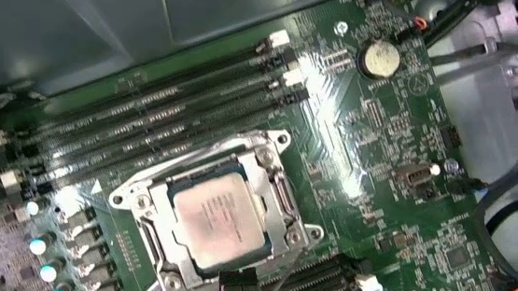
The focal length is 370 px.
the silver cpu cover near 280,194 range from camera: 7.8 inches
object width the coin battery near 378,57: 0.8 inches
